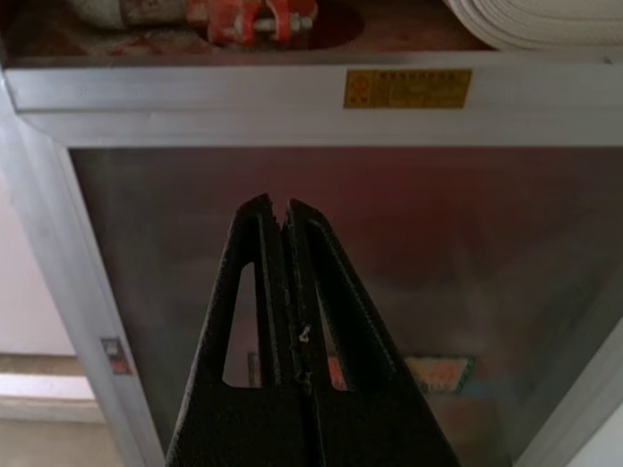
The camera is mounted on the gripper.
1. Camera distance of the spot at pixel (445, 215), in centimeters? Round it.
about 56 centimeters
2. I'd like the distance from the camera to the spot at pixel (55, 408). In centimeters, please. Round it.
about 119 centimeters
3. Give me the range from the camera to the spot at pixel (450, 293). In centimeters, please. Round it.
about 65 centimeters
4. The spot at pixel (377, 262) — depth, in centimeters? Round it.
about 61 centimeters
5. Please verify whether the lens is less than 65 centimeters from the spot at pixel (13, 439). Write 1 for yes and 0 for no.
0
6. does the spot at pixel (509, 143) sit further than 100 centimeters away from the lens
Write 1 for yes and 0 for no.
0
